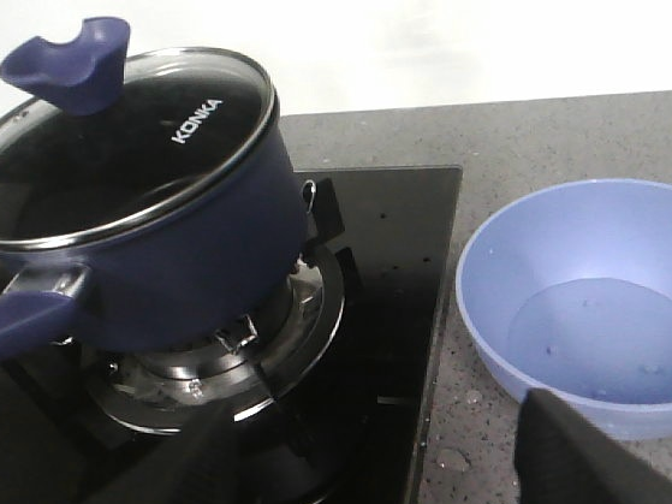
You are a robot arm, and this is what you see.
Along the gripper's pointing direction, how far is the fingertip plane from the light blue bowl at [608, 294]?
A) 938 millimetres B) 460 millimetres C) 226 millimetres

C

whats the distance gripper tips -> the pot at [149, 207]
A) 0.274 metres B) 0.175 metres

B

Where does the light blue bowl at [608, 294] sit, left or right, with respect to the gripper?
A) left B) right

B

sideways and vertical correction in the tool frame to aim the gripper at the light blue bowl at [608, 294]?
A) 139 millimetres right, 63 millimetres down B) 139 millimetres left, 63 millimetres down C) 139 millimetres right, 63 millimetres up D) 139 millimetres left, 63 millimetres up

A

